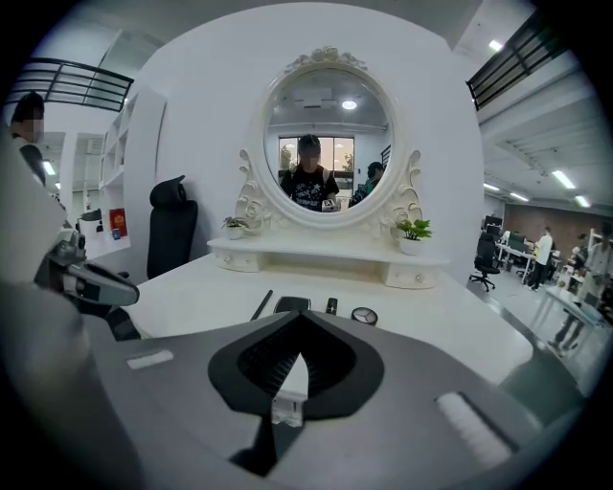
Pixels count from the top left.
What is the direct line distance between pixel [180, 248] and the drawer shelf near [327, 263]? I need it in cm. Use a full sentence.

Going straight from pixel [180, 248] to the drawer shelf near [327, 263] covers 68.6 centimeters.

How much more depth does the drawer shelf near [327, 263] have than pixel [212, 313]? I need it in cm. Use a full sentence.

The camera's distance to the drawer shelf near [327, 263] is greater than its distance to pixel [212, 313] by 24.5 centimeters.

Tell me the distance from the viewpoint to pixel [265, 240]. I need it in cm. Tell me briefly.

The depth of pixel [265, 240] is 47.6 centimeters.

Taking pixel [304, 304] as the closer one, how much farther is pixel [230, 184]? I need it in cm. Use a full sentence.

Seen from the camera, pixel [230, 184] lies further off than pixel [304, 304] by about 31.3 centimeters.

Could you estimate how far pixel [412, 193] is from the camera? I need it in cm. Use a full sentence.

In this image, the depth of pixel [412, 193] is roughly 38.7 centimeters.

is pixel [206, 149] closer than 30 centimeters to the camera
(yes/no)

No.

